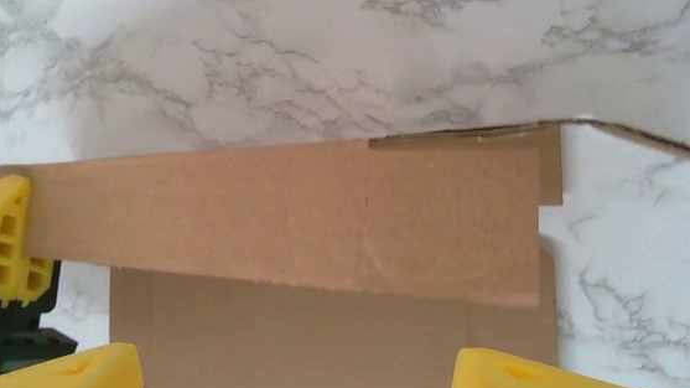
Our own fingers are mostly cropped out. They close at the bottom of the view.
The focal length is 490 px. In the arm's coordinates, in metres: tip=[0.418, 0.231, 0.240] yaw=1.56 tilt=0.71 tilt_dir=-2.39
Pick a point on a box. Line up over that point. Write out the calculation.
Box: pixel (411, 221)
Spot straight below the gripper: (492, 263)
Offset right in the picture ≈ 0.002 m
Offset up in the picture ≈ 0.027 m
Picture right, in the arm's axes = (cos(yaw), sin(yaw)) = (cos(1.56), sin(1.56)) = (0.011, 1.000)
Picture up, in the arm's axes = (-sin(yaw), cos(yaw)) = (-1.000, 0.011)
Move = offset right × picture right + offset up × picture up = 0.002 × (0.011, 1.000) + 0.027 × (-1.000, 0.011) = (-0.027, 0.002) m
Target = tip + move = (0.418, 0.231) + (-0.027, 0.002) = (0.391, 0.233) m
Distance to move = √((-0.027)² + 0.002²) = 0.027 m
Lined up already (within 0.02 m)? 0.027 ≥ 0.02, so no
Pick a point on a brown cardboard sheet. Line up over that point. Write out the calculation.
Brown cardboard sheet: pixel (274, 376)
Spot straight below the gripper: (492, 263)
Offset right in the picture ≈ -0.155 m
Offset up in the picture ≈ -0.094 m
Picture right, in the arm's axes = (cos(yaw), sin(yaw)) = (cos(1.56), sin(1.56)) = (0.011, 1.000)
Picture up, in the arm's axes = (-sin(yaw), cos(yaw)) = (-1.000, 0.011)
Move = offset right × picture right + offset up × picture up = -0.155 × (0.011, 1.000) + (-0.094) × (-1.000, 0.011) = (0.092, -0.156) m
Target = tip + move = (0.418, 0.231) + (0.092, -0.156) = (0.510, 0.075) m
Distance to move = √(0.092² + (-0.156)²) = 0.181 m
Lined up already (within 0.02 m)? 0.181 ≥ 0.02, so no
